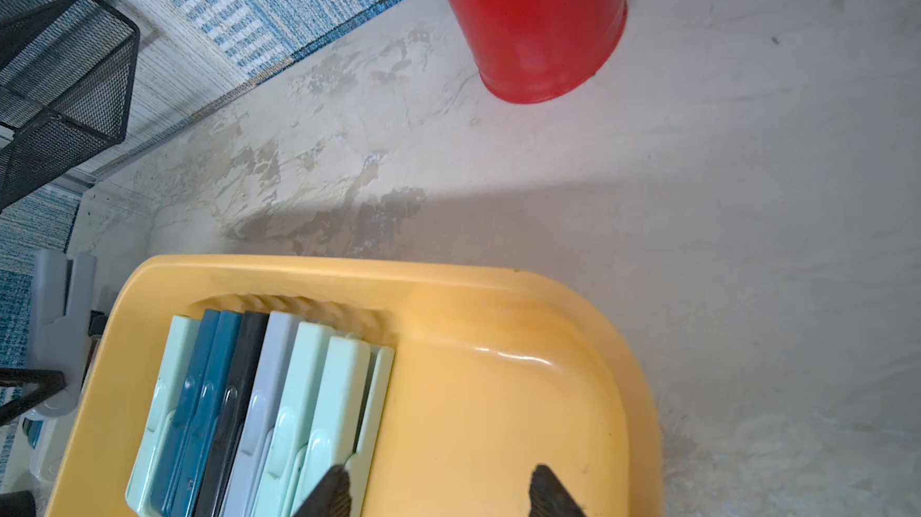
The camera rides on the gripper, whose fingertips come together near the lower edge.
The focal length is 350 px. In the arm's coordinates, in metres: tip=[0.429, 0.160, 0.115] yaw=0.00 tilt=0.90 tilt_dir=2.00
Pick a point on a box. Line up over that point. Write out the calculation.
Box: pixel (485, 416)
Going straight down, the gripper lands at: (528, 461)
Error right in the picture ≈ -0.021 m
Error up in the picture ≈ 0.020 m
Picture right, in the arm's axes = (cos(yaw), sin(yaw)) = (cos(0.00), sin(0.00)) = (1.000, 0.000)
Picture up, in the arm's axes = (-sin(yaw), cos(yaw)) = (0.000, 1.000)
Move = error right * picture right + error up * picture up = -0.021 * (1.000, 0.000) + 0.020 * (0.000, 1.000) = (-0.021, 0.020) m
New position = tip + move = (0.429, 0.160) + (-0.021, 0.020) = (0.408, 0.180) m
Distance to move = sqrt((-0.021)^2 + 0.020^2) = 0.029 m
Lined up before the move (within 0.02 m)? 0.029 >= 0.02, so no
